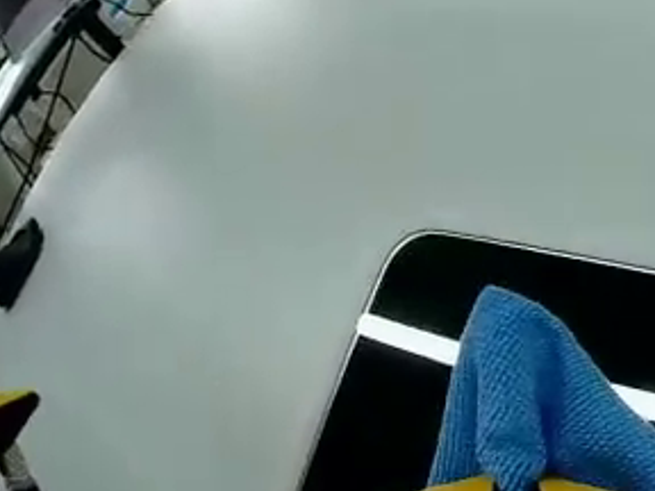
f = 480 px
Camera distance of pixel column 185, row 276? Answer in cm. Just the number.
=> 24.9
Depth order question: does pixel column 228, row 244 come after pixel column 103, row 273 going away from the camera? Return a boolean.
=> False
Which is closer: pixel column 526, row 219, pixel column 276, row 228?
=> pixel column 526, row 219
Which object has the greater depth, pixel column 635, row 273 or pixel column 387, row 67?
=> pixel column 387, row 67
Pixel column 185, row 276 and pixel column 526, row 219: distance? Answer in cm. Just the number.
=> 17.5
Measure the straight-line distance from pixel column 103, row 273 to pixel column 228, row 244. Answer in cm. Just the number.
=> 13.0
